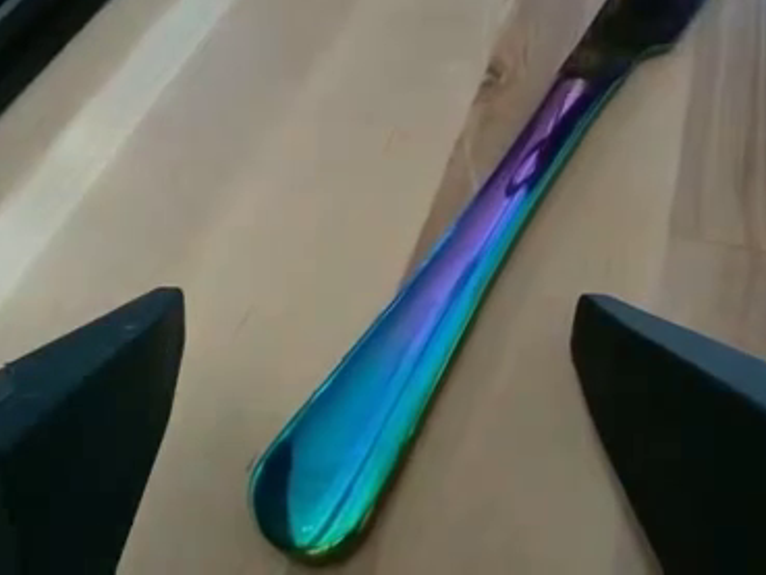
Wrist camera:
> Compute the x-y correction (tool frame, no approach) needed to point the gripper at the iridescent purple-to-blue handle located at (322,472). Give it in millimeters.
left by 10mm and down by 19mm
